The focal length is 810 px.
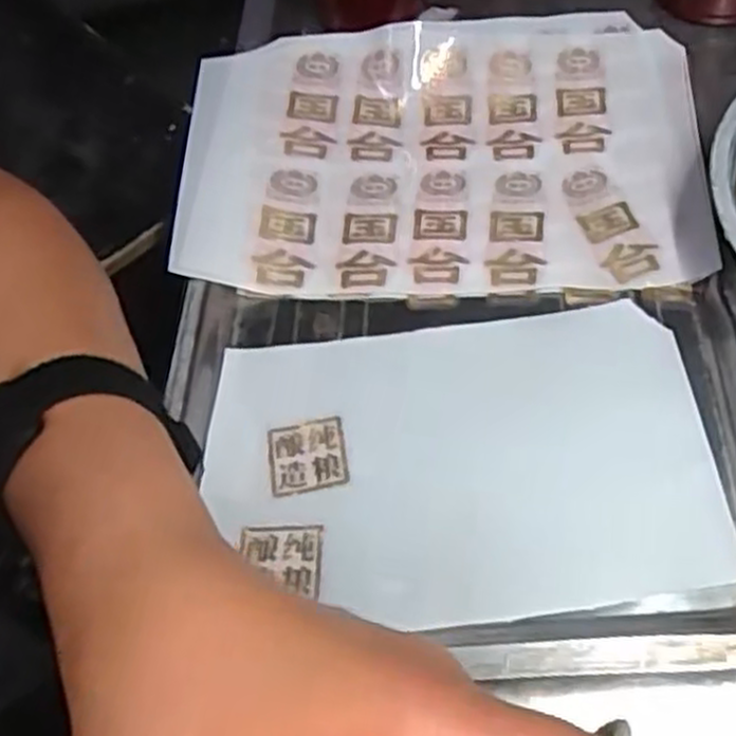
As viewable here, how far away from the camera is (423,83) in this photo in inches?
18.33

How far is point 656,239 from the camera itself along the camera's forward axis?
15.47 inches

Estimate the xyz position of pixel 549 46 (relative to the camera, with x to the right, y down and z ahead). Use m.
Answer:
(0.110, -0.197, 0.462)

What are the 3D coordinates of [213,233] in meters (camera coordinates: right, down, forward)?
(-0.076, -0.069, 0.410)

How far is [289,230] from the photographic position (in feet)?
1.408

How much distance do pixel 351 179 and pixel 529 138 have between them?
0.104 metres

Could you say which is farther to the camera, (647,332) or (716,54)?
(716,54)

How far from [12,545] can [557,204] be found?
28.9 centimetres

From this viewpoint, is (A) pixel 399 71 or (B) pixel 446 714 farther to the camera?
(A) pixel 399 71

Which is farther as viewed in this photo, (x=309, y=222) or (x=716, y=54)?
(x=716, y=54)

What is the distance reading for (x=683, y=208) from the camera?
391 mm

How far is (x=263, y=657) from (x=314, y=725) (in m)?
0.018

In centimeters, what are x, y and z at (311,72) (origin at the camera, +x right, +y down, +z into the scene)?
(-3.5, -18.0, 47.9)

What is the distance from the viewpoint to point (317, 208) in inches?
17.23

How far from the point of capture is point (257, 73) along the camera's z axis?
1.551 feet

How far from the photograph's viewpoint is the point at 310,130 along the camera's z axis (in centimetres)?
46.2

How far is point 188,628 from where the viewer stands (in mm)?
193

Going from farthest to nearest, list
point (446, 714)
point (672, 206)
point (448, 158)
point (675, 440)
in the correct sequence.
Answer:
point (448, 158) > point (672, 206) > point (675, 440) > point (446, 714)

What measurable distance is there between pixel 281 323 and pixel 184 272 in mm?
52

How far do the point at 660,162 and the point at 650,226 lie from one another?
43mm

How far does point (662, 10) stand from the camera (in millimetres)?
499

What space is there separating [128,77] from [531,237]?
596mm

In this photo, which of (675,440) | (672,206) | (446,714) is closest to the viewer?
(446,714)
